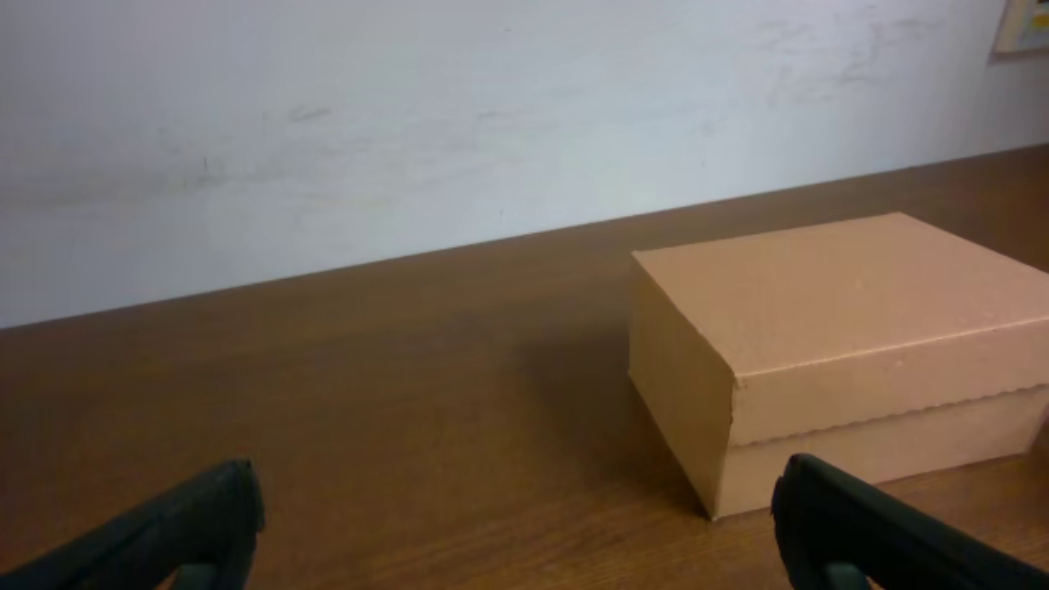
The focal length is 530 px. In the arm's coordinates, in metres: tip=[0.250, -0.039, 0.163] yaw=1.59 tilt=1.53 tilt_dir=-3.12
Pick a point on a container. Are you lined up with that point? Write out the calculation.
Container: at (844, 354)
Going straight down, the gripper lands: below the image
Offset right in the image ≈ 0.141 m
Offset up in the image ≈ 0.131 m
Image right, in the arm's axes = (cos(yaw), sin(yaw)) = (cos(1.59), sin(1.59)) = (-0.019, 1.000)
Image up, in the arm's axes = (-sin(yaw), cos(yaw)) = (-1.000, -0.019)
Move = offset right × image right + offset up × image up = 0.141 × (-0.019, 1.000) + 0.131 × (-1.000, -0.019) = (-0.134, 0.139) m
Goal = tip + move = (0.250, -0.039) + (-0.134, 0.139) = (0.116, 0.100) m
Distance to move = √((-0.134)² + 0.139²) = 0.193 m
Lined up (within 0.02 m)? 0.193 ≥ 0.02, so no
